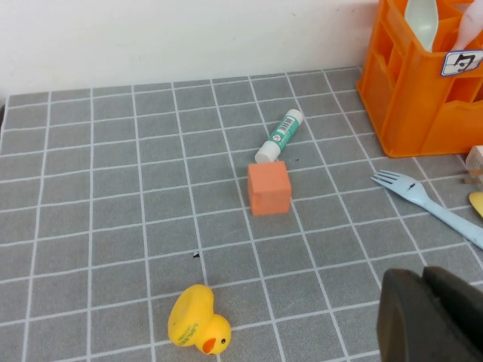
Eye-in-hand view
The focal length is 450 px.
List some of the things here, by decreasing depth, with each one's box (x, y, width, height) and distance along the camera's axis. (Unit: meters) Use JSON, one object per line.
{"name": "green glue stick", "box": [255, 109, 49, 55], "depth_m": 0.486}
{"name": "white plastic utensil", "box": [371, 170, 112, 79], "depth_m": 0.463}
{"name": "yellow plastic object", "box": [469, 192, 14, 25], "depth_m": 0.459}
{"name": "orange plastic holder", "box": [357, 0, 126, 157], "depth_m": 0.450}
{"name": "white plastic utensil", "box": [405, 0, 33, 52], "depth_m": 0.445}
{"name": "white plastic utensil", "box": [452, 0, 31, 51], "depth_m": 0.436}
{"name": "orange block", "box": [248, 161, 43, 55], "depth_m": 0.428}
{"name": "yellow plastic object", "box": [168, 284, 63, 70], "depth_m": 0.337}

